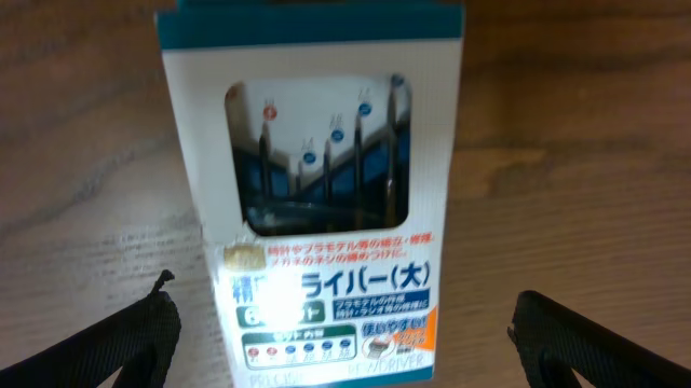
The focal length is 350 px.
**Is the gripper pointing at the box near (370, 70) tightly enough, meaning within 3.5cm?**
No.

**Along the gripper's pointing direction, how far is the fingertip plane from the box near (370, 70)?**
It's 0.8in.

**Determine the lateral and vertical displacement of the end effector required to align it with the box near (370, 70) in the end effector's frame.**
The gripper should go 0.3in to the right and 2.5in up.

